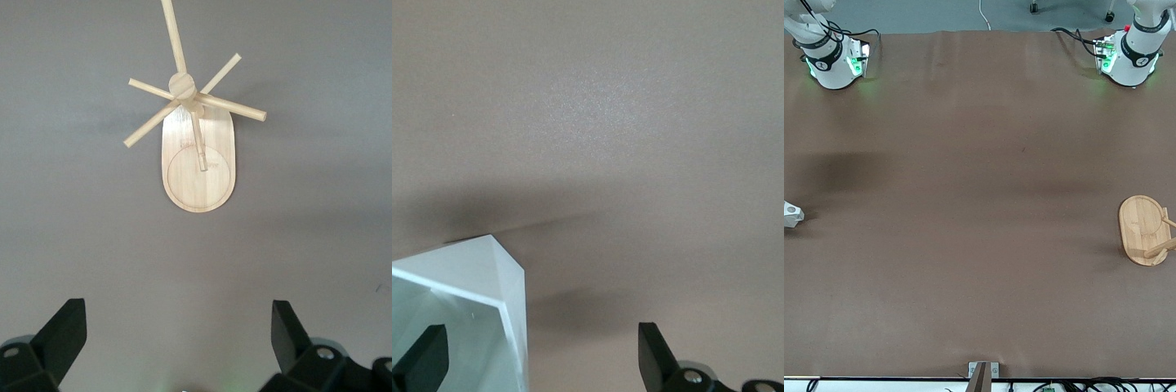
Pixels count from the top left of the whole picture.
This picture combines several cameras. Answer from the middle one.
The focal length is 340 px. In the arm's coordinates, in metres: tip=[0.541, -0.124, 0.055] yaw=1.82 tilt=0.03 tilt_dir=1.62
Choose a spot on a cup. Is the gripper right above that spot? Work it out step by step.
Cup: at (471, 286)
Where the gripper would land: (545, 289)
Offset right in the picture ≈ -0.028 m
Offset up in the picture ≈ 0.030 m
Picture right, in the arm's axes = (cos(yaw), sin(yaw)) = (cos(1.82), sin(1.82)) = (-0.247, 0.969)
Picture up, in the arm's axes = (-sin(yaw), cos(yaw)) = (-0.969, -0.247)
Move = offset right × picture right + offset up × picture up = -0.028 × (-0.247, 0.969) + 0.030 × (-0.969, -0.247) = (-0.022, -0.035) m
Goal = tip + move = (0.541, -0.124) + (-0.022, -0.035) = (0.519, -0.159) m
Distance to move = √((-0.022)² + (-0.035)²) = 0.041 m
Lined up (within 0.02 m)? 0.041 ≥ 0.02, so no
